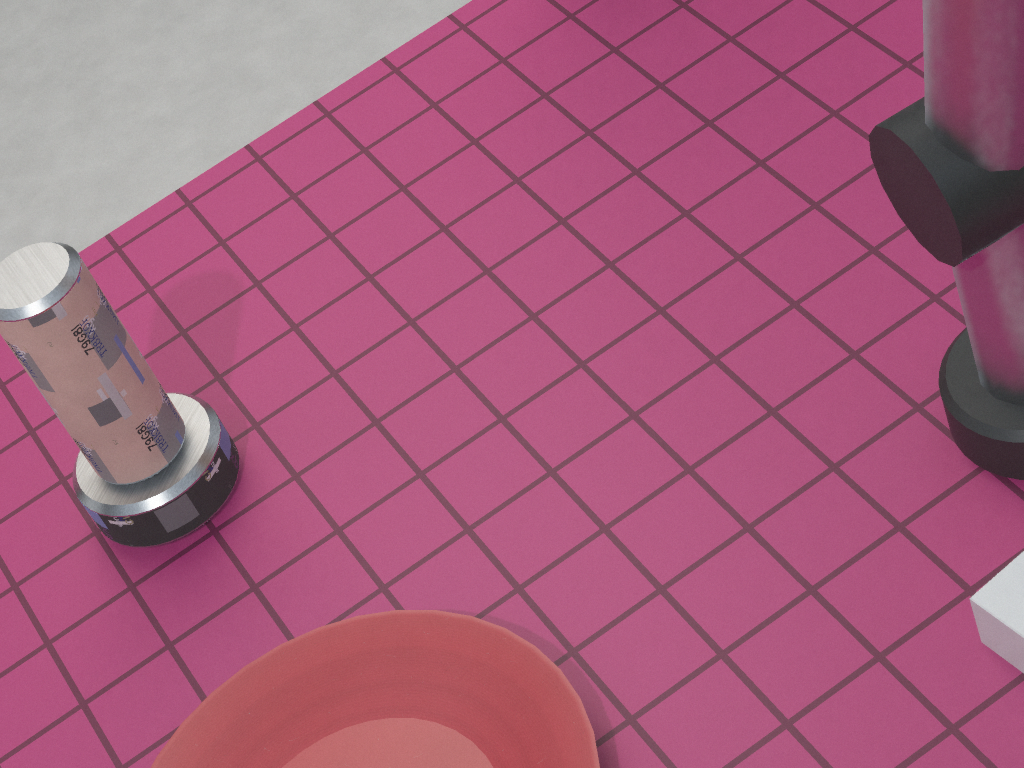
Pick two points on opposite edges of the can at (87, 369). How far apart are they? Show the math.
Physical size ≈ 13.9 cm
Endpoints: (14, 253), (154, 475)
Size in the image = √((154 - 14)² + (475 - 253)²) = 262 px
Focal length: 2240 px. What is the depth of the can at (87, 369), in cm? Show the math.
Depth = focal length × physical size / size in the image = 2240 × 13.9 / 262 = 118.8 cm
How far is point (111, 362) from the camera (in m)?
1.112
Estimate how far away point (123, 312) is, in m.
1.323
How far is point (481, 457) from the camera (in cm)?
115.1
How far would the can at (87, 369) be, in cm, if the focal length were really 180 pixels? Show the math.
Depth = focal length × physical size / size in the image = 180 × 13.9 / 262 = 9.5 cm
